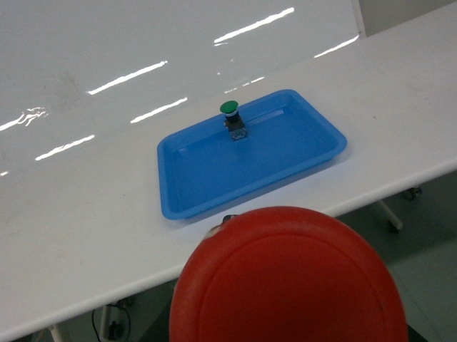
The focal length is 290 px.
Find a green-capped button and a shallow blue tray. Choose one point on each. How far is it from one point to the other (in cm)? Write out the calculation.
Green-capped button: pixel (229, 107), depth ≈ 55.3 cm
Shallow blue tray: pixel (207, 164), depth ≈ 56.8 cm
Offset across the image ≈ 11.8 cm
Depth offset = 56.8 - 55.3 = 1.5 cm
Straight-line distance = sqrt(offset across the image^2 + depth offset^2) = sqrt(11.8^2 + 1.5^2) = 11.9 cm
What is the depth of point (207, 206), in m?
0.448
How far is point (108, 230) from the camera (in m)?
0.524
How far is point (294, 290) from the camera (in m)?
0.071
